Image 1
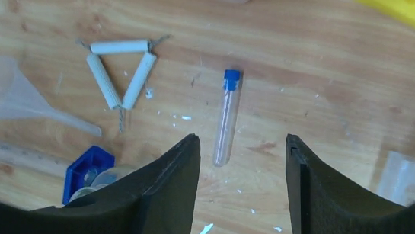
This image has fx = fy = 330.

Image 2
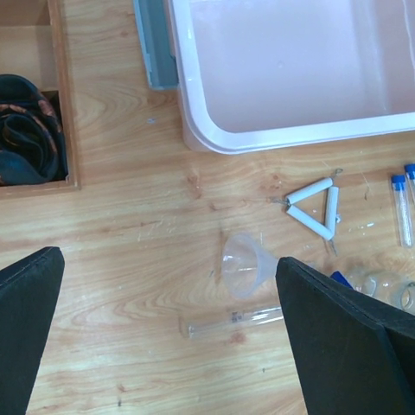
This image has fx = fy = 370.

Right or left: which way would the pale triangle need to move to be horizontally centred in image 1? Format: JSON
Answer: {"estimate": "right"}
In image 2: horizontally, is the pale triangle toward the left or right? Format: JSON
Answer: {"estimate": "right"}
